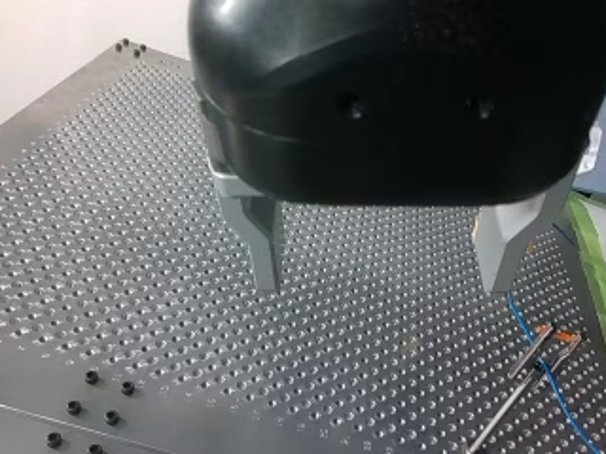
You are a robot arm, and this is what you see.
Seen from the camera, point column 391, row 405 lies at a depth of fifty-three centimetres.
Point column 40, row 40 sits one hundred fifty-six centimetres from the camera.
The estimated distance from point column 40, row 106 to point column 6, row 36 is ninety-four centimetres.
Measured in 3D, the distance from point column 40, row 40 to point column 214, row 398 is one hundred thirty-seven centimetres.
Seen from the camera, point column 165, row 432 lies at a depth of forty-six centimetres.
Of point column 40, row 106 and point column 214, row 398, the one sitting further away is point column 40, row 106.
